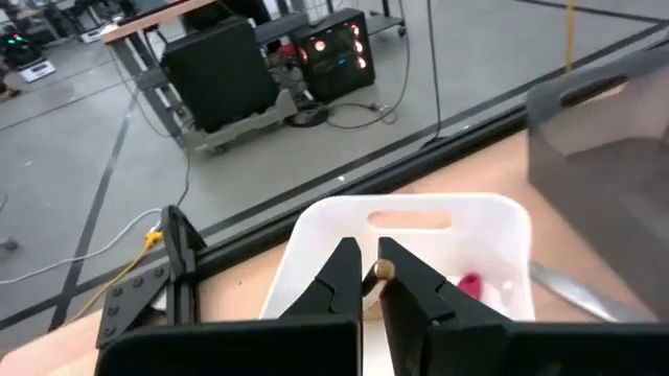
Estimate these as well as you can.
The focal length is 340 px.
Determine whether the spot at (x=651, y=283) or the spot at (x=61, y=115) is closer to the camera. the spot at (x=651, y=283)
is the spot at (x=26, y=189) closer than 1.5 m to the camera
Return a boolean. false
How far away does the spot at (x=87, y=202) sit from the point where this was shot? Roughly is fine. around 2.2 m
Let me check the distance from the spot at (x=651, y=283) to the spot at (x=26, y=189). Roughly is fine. around 3.5 m
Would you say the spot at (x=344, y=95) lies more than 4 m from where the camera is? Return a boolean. false
